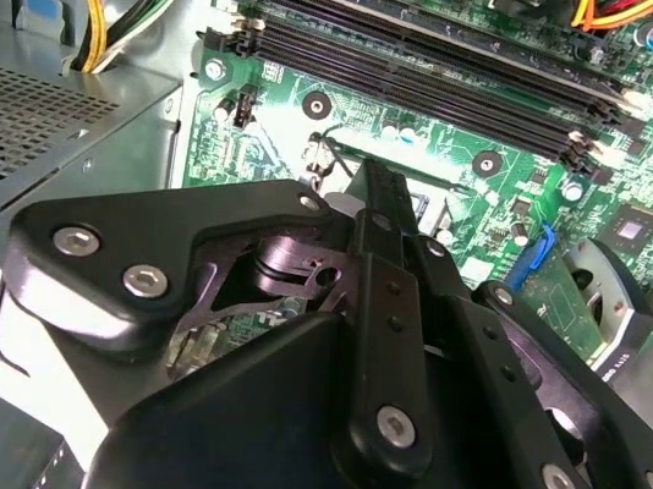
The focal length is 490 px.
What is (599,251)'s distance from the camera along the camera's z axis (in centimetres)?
17.7

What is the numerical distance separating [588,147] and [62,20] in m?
0.217

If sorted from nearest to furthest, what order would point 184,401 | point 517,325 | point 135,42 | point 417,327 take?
1. point 184,401
2. point 417,327
3. point 517,325
4. point 135,42

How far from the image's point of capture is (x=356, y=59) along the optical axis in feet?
0.590

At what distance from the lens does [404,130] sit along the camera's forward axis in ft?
0.634

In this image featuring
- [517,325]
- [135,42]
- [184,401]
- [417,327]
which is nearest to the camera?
[184,401]

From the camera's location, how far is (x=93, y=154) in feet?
0.494

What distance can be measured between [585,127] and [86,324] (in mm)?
185

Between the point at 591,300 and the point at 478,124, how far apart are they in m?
0.078

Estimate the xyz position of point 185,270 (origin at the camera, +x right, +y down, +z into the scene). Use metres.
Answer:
(-0.023, 0.004, 0.079)

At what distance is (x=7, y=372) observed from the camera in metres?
0.080

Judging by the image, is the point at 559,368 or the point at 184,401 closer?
the point at 184,401

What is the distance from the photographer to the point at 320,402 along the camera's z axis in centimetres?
7.2

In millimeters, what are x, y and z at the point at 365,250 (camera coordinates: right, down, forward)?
(9, 1, 111)

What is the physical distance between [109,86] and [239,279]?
0.383ft

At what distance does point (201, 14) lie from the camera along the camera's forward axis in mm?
191

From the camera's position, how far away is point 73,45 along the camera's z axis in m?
0.204

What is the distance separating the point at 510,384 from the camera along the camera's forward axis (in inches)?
3.30

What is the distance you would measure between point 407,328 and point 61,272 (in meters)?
0.056

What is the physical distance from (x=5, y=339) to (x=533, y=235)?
0.656 ft

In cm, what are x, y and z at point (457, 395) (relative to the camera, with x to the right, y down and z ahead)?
(2.4, 2.7, 8.7)

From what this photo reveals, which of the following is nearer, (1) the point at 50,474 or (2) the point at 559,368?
(2) the point at 559,368

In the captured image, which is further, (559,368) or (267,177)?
(267,177)
